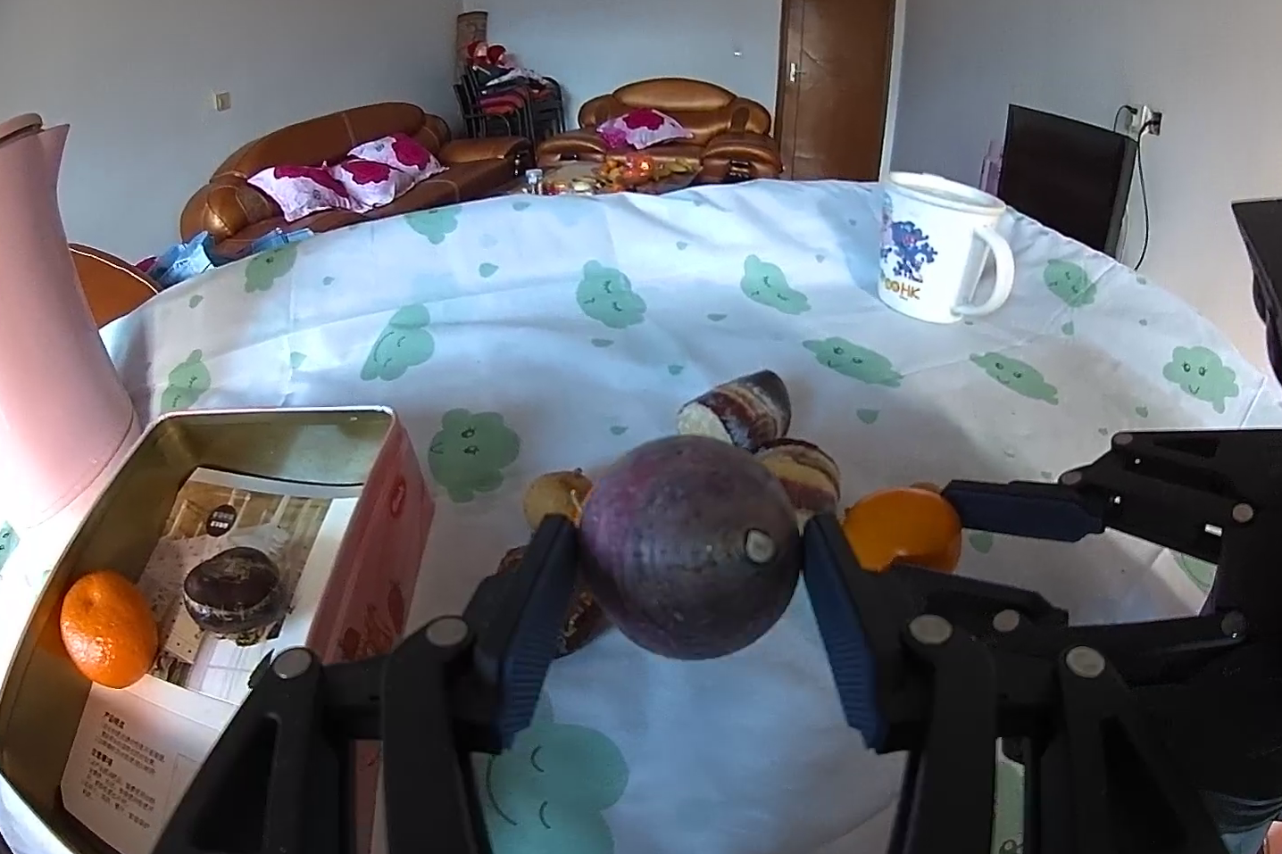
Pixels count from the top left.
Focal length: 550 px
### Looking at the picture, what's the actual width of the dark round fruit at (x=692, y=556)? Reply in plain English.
To grasp the dark round fruit at (x=692, y=556), the gripper must open about 4.6 cm.

